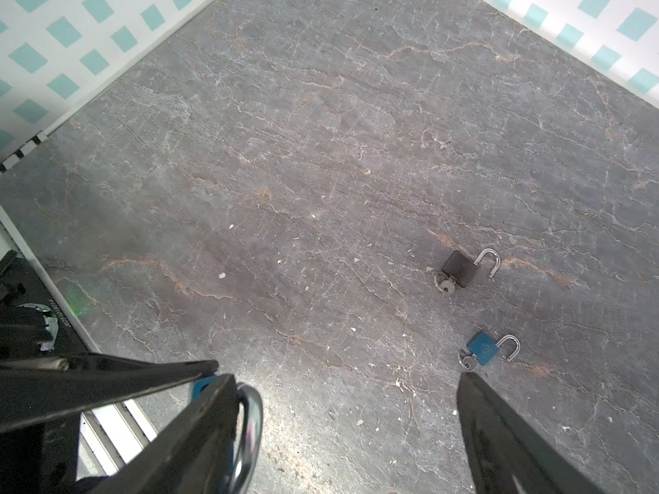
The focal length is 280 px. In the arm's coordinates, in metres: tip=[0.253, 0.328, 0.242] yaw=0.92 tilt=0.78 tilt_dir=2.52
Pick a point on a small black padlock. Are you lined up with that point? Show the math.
Small black padlock: pixel (458, 270)
Where the gripper would land if it went straight down: (352, 351)
Gap right in the picture: about 0.125 m
Gap up in the picture: about 0.082 m
Picture right, in the arm's axes = (cos(yaw), sin(yaw)) = (cos(0.92), sin(0.92)) = (0.606, 0.796)
Picture up, in the arm's axes = (-sin(yaw), cos(yaw)) = (-0.796, 0.606)
Move = gap right * picture right + gap up * picture up = 0.125 * (0.606, 0.796) + 0.082 * (-0.796, 0.606) = (0.010, 0.149) m
Target = tip + move = (0.253, 0.328) + (0.010, 0.149) = (0.263, 0.477) m
Length of the move = sqrt(0.010^2 + 0.149^2) = 0.149 m
Lined up (within 0.02 m)? 0.149 >= 0.02, so no
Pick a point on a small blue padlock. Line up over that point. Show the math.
Small blue padlock: pixel (482, 348)
Where the gripper would land if it went straight down: (352, 351)
Gap right in the picture: about 0.142 m
Gap up in the picture: about 0.002 m
Picture right, in the arm's axes = (cos(yaw), sin(yaw)) = (cos(0.92), sin(0.92)) = (0.606, 0.796)
Picture up, in the arm's axes = (-sin(yaw), cos(yaw)) = (-0.796, 0.606)
Move = gap right * picture right + gap up * picture up = 0.142 * (0.606, 0.796) + 0.002 * (-0.796, 0.606) = (0.084, 0.114) m
Target = tip + move = (0.253, 0.328) + (0.084, 0.114) = (0.337, 0.442) m
Length of the move = sqrt(0.084^2 + 0.114^2) = 0.142 m
Lined up before the move (within 0.02 m)? 0.142 >= 0.02, so no
